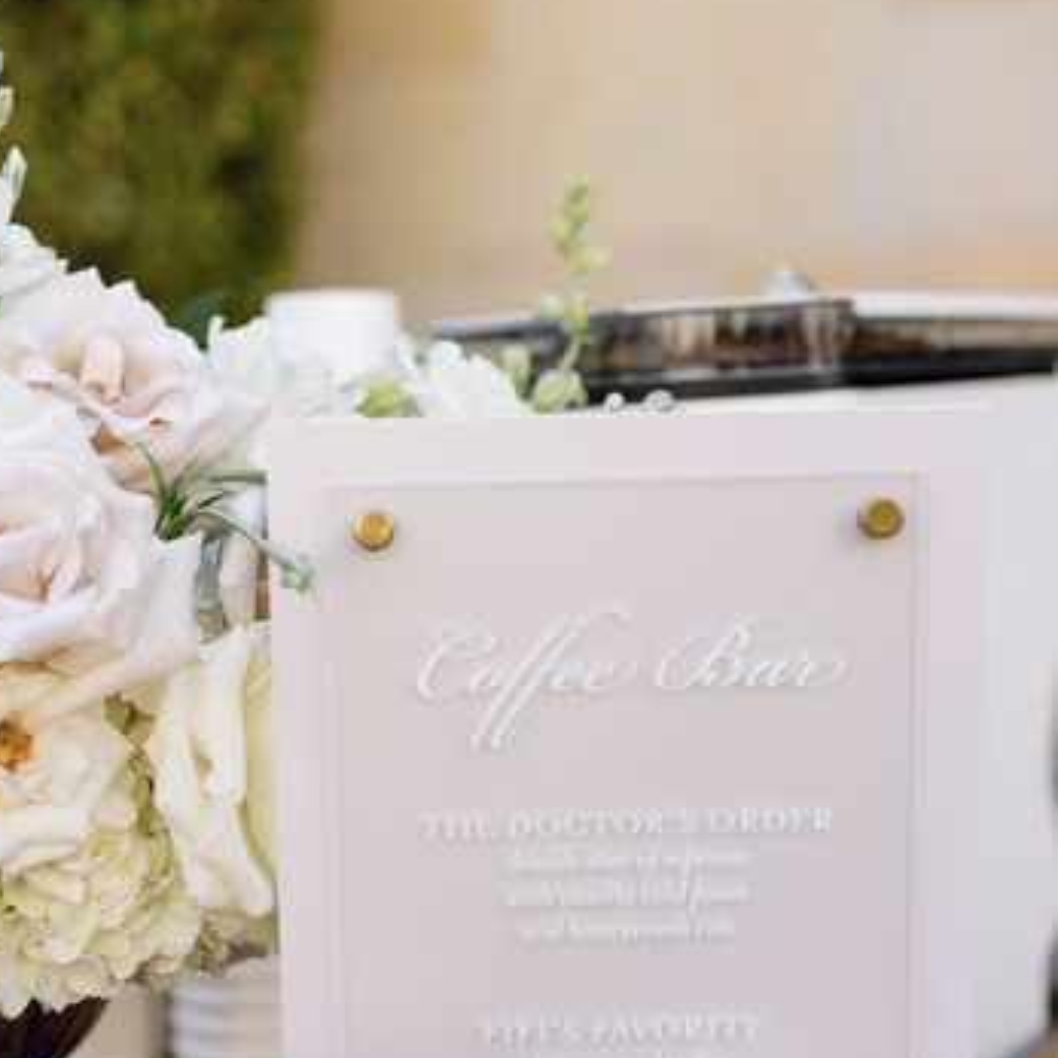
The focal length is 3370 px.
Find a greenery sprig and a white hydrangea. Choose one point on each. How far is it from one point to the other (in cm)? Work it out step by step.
Greenery sprig: at (565, 303), depth ≈ 115.1 cm
White hydrangea: at (83, 922), depth ≈ 94.2 cm
Gap in the image plane ≈ 25.6 cm
Depth gap = 115.1 - 94.2 = 20.9 cm
Total distance = √(gap in the image plane² + depth gap²) = √(25.6² + 20.9²) = 33.0 cm
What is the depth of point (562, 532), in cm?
92.2
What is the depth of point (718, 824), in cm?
93.0
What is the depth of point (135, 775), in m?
0.96
